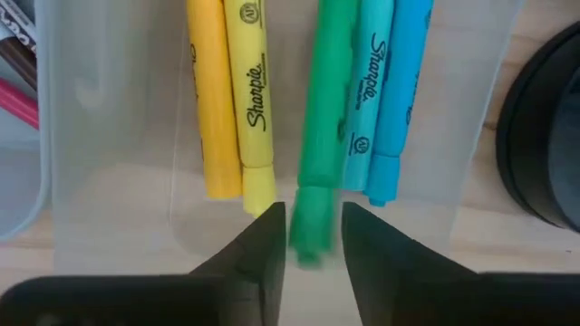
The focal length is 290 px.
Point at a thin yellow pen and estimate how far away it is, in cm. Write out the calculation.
Location: (208, 36)
Endpoints: (197, 100), (232, 96)
Size in pixels = √((232 - 197)² + (100 - 96)²) = 35 px
Real size ≈ 1.6 cm
Distance from the camera = focal length · real size / size in pixels = 290 · 1.6 / 35 = 13.3 cm
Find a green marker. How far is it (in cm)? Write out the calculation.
Location: (331, 71)
Endpoints: (304, 129), (343, 134)
Size in pixels = √((343 - 304)² + (134 - 129)²) = 39 px
Real size ≈ 1.6 cm
Distance from the camera = focal length · real size / size in pixels = 290 · 1.6 / 39 = 11.9 cm
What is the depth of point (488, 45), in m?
0.156
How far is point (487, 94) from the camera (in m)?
0.163
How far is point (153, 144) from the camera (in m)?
0.158
